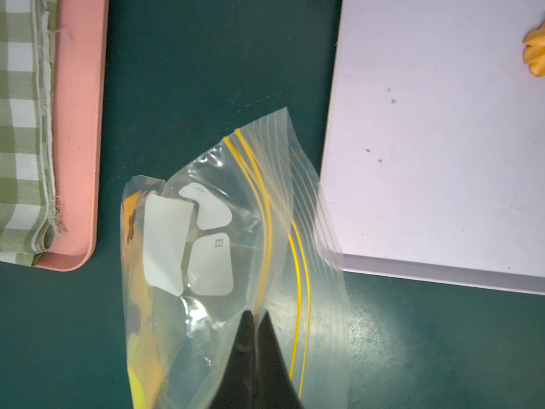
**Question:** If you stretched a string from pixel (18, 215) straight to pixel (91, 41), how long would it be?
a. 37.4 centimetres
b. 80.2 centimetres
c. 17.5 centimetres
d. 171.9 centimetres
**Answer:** c.

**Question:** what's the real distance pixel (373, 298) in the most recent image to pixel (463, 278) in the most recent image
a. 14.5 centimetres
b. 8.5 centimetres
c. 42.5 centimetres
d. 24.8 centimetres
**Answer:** b.

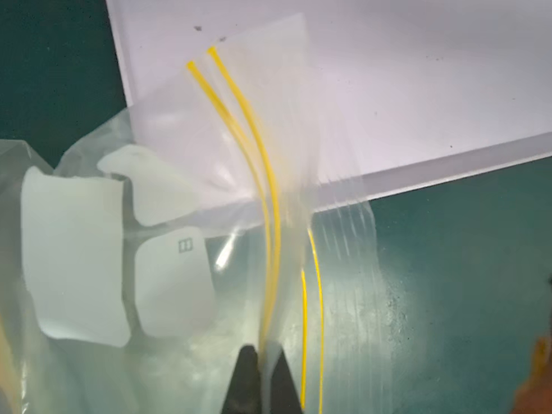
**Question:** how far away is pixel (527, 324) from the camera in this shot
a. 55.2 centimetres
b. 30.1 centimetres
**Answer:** b.

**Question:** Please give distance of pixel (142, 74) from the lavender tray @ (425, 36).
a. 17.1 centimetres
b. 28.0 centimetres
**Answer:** a.

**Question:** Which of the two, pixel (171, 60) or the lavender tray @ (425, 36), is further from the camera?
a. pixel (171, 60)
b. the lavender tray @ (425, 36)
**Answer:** b.

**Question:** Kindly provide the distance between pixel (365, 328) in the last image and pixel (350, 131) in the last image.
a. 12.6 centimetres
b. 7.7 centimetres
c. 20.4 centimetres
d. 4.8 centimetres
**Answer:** a.

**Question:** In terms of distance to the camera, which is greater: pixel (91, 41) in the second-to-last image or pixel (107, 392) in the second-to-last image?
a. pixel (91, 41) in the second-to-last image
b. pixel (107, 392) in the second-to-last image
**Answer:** b.

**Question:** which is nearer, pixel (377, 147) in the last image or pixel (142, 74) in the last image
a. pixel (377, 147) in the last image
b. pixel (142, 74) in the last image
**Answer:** b.

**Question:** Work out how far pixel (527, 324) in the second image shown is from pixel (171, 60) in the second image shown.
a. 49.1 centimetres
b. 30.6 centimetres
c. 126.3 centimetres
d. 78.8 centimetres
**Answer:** b.

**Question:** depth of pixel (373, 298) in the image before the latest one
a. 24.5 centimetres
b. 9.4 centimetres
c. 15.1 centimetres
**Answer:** a.

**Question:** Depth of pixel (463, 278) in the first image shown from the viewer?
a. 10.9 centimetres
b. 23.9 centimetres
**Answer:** b.

